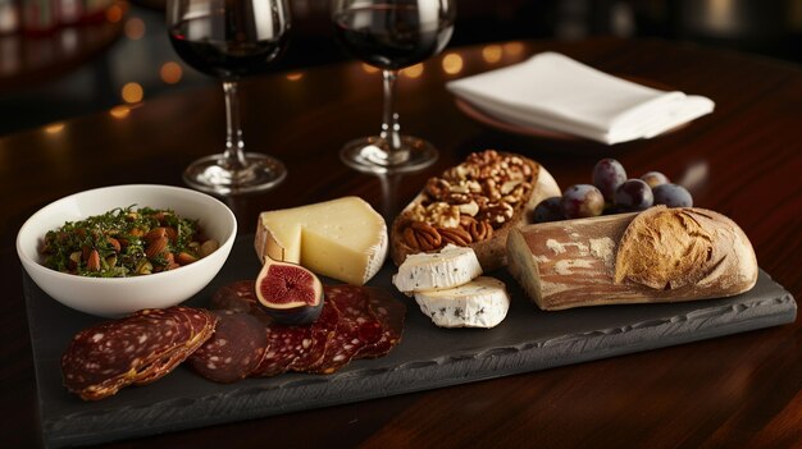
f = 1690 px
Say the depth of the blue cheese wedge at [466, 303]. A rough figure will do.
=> Estimated at 99 cm.
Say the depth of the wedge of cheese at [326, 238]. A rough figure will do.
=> Estimated at 108 cm.
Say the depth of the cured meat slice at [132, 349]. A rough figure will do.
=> Estimated at 93 cm.
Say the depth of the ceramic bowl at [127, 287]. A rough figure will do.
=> Estimated at 97 cm.
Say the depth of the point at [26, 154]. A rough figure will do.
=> Estimated at 128 cm.
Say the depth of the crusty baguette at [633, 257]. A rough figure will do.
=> Estimated at 102 cm.
